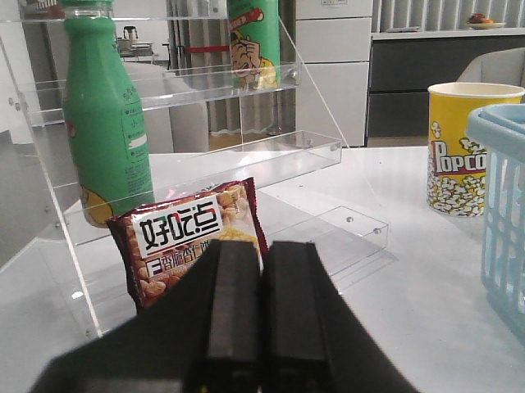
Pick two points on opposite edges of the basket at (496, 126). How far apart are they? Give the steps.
Real size ≈ 19.5 cm
Edge pixels: (495, 105), (495, 309)
Size in pixels = 309 − 105 = 204 px
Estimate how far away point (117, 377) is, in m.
0.058
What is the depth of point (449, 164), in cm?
55.9
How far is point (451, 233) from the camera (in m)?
0.537
